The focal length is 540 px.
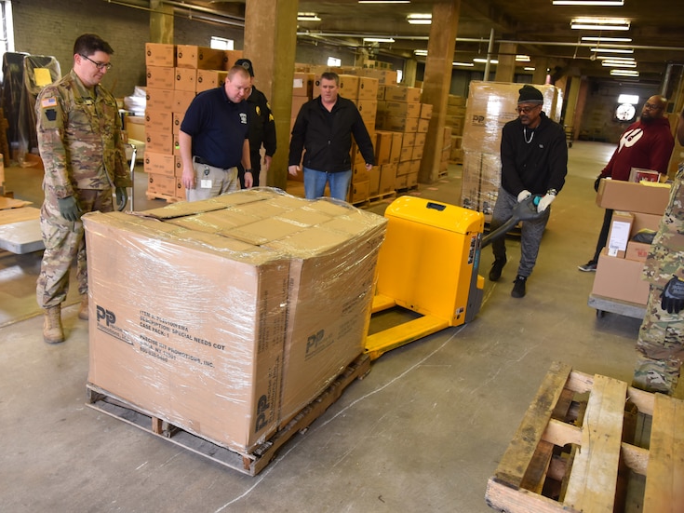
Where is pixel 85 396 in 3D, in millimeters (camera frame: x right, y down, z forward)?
(-1337, 727, 2760)

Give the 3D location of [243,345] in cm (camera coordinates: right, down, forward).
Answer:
(-39, 35, 211)

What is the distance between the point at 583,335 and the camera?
4268 mm

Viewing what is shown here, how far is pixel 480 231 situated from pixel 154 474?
8.67ft

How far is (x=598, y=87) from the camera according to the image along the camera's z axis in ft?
102

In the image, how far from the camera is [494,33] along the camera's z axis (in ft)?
45.6

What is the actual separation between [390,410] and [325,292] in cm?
89

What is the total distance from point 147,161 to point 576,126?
91.4 ft

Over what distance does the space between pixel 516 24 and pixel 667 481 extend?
49.6ft

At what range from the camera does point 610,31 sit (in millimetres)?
14411

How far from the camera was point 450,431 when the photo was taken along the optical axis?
2.81 meters

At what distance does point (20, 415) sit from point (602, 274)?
4.15m

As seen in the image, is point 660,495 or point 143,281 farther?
point 143,281

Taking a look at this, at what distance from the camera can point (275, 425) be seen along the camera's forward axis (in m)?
2.40

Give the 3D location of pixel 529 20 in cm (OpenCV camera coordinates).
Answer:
(492, -622, 1419)

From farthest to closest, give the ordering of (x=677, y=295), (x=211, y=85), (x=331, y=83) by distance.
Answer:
(x=211, y=85)
(x=331, y=83)
(x=677, y=295)

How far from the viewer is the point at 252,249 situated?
2176 mm

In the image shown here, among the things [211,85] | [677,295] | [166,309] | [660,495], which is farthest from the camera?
[211,85]

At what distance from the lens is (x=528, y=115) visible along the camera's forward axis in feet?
15.0

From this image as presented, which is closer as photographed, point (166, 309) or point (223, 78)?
point (166, 309)

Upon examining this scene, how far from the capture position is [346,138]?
535 centimetres

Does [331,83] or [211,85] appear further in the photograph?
[211,85]

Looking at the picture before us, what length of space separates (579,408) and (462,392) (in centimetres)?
72
